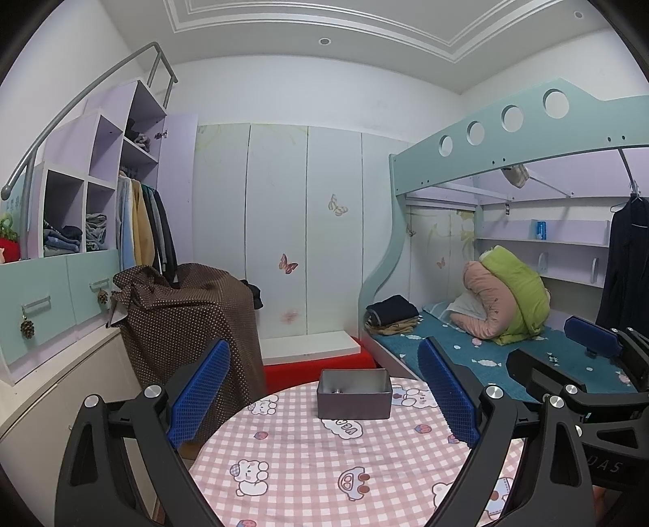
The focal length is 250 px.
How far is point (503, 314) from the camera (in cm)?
122.0
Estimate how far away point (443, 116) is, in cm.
184.3
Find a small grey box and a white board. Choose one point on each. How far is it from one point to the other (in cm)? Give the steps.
Small grey box: pixel (348, 394), depth ≈ 42.8 cm
White board: pixel (334, 167), depth ≈ 165.4 cm
Difference in the image plane ≈ 95.5 cm
Depth difference = 165.4 - 42.8 = 122.6 cm
Total distance = √(difference in the image plane² + depth difference²) = √(95.5² + 122.6²) = 155.4 cm
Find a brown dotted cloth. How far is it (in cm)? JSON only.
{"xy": [170, 324], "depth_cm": 78.9}
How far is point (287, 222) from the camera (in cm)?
162.6
